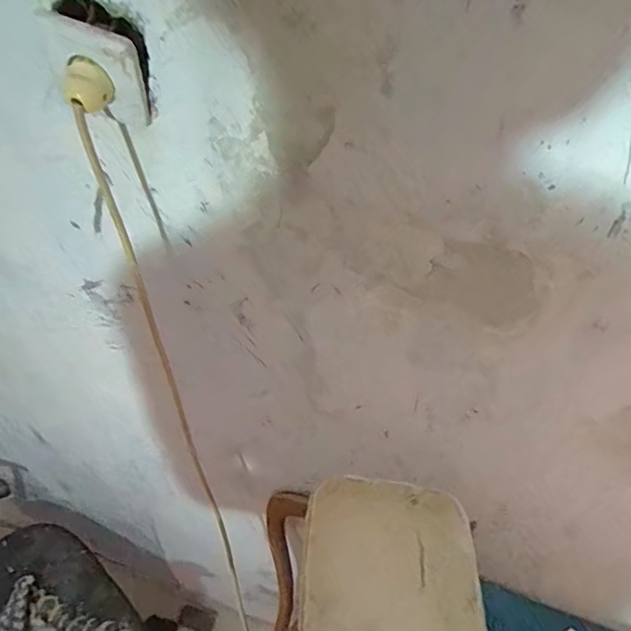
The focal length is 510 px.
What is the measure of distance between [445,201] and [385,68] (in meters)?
0.11

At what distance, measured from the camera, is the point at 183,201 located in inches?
19.26

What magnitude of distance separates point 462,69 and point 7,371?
831mm

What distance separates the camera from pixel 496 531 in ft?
2.29

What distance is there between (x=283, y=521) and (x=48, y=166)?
620 millimetres

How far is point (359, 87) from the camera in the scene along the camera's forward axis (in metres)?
0.36

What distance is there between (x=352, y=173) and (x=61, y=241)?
0.38m

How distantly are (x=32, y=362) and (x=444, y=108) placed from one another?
29.19 inches

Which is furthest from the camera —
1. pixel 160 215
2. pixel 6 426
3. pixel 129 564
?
pixel 129 564

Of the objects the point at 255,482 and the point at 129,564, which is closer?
the point at 255,482

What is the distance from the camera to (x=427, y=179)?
1.288 ft

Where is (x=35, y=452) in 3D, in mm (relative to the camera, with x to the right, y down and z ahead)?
(-568, 278, 1042)

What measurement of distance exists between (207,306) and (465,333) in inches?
11.12

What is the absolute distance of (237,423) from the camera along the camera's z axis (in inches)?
29.20

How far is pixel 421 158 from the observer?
1.251ft

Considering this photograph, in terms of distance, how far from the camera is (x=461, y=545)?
0.59m

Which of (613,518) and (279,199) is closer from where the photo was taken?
(279,199)

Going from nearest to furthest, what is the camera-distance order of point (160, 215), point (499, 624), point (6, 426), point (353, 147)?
point (353, 147)
point (160, 215)
point (499, 624)
point (6, 426)

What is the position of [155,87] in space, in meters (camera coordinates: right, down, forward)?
(-0.128, -0.183, 0.411)

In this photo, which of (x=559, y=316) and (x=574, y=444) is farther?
(x=574, y=444)

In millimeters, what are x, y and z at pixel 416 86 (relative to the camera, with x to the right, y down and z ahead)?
(69, -156, 350)

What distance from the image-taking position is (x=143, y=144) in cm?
46.0

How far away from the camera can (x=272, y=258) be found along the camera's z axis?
49.6cm
